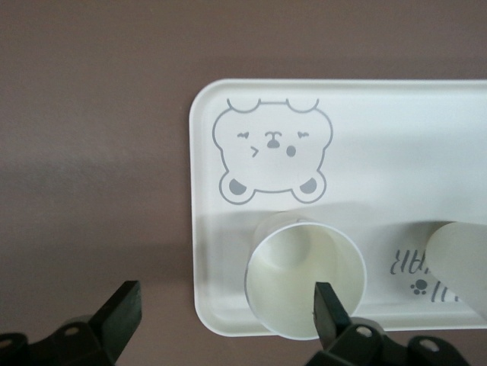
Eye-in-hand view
Relative to my gripper, is the bear drawing at <271, 150> on the left or the right?
Right
How much more must the gripper move forward for its fingers to be level with the bear drawing at <271, 150>?
9.9 cm
Say whether I should move up or down, in my camera's view, to point at the bear drawing at <271, 150>.
Up
